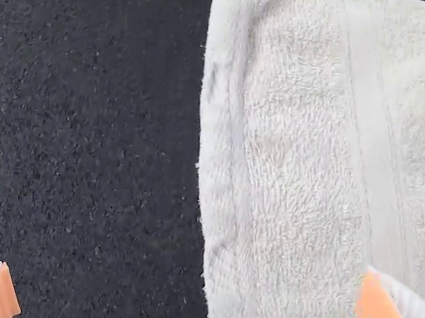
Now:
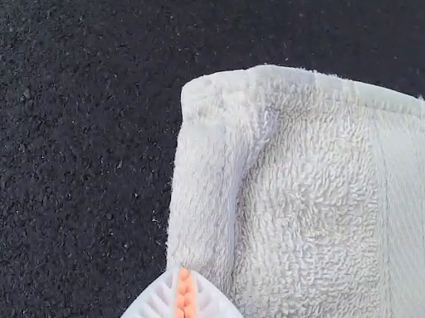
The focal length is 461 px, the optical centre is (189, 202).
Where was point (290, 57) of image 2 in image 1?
out of view
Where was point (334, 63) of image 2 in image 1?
out of view
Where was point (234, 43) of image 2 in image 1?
out of view
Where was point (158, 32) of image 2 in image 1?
out of view
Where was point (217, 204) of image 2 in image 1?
[234, 40]
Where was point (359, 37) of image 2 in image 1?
out of view
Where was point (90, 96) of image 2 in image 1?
out of view
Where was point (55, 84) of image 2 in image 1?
out of view
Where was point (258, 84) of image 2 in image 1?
out of view
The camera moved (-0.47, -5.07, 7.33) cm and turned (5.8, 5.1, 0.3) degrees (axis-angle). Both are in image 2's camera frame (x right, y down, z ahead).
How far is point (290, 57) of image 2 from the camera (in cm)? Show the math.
Match in image 1: out of view, so can't triangulate
Depth by eye ~ 13.7 cm
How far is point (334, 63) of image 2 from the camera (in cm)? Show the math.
Match in image 1: out of view, so can't triangulate
Depth by eye ~ 13.9 cm
